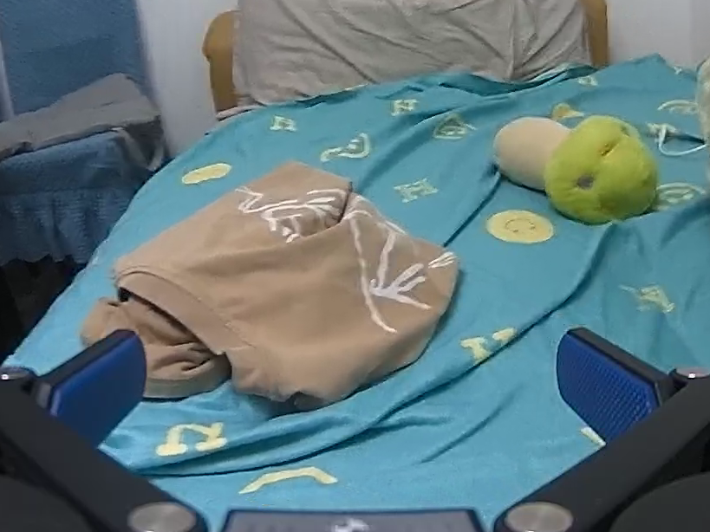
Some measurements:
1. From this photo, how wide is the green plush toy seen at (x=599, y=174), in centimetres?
about 9.6 centimetres
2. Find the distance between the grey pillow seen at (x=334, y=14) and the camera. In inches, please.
about 46.7 inches
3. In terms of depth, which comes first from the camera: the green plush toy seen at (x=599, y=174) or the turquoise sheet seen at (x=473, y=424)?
the turquoise sheet
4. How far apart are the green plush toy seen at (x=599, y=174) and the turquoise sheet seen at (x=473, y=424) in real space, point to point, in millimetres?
about 339 millimetres
